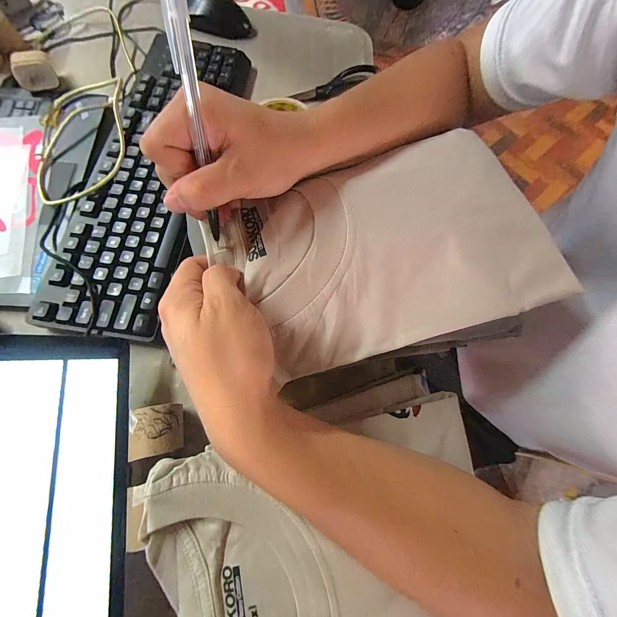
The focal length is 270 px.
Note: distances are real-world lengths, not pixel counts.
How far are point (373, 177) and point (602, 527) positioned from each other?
26.5cm

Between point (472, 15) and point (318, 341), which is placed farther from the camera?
point (472, 15)

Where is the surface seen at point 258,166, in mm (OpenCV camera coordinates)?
(-32, -90, 174)

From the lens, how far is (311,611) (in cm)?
19.2

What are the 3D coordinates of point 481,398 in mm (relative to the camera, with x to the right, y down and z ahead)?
(215, 112, 340)

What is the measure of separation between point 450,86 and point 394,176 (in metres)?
0.125

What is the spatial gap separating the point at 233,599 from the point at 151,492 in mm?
96

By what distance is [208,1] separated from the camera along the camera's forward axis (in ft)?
1.342

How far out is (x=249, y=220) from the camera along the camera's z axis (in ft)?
0.720

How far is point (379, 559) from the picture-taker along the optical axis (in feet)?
0.512

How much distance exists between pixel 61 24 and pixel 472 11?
2.000m

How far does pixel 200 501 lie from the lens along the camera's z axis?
212mm

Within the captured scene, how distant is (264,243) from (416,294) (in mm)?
116

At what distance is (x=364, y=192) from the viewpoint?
0.694 ft

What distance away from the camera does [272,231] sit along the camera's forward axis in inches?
7.93

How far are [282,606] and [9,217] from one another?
476 mm

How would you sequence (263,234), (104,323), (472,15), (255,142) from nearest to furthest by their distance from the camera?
1. (255,142)
2. (263,234)
3. (104,323)
4. (472,15)

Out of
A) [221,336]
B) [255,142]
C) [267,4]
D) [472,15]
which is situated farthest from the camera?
[472,15]

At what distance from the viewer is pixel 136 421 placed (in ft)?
0.767

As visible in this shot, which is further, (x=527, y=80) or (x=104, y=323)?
(x=104, y=323)

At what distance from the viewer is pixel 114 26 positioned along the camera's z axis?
0.406 metres

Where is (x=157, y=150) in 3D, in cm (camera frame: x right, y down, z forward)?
(-8.8, -9.2, 15.9)

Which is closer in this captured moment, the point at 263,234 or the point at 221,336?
the point at 221,336
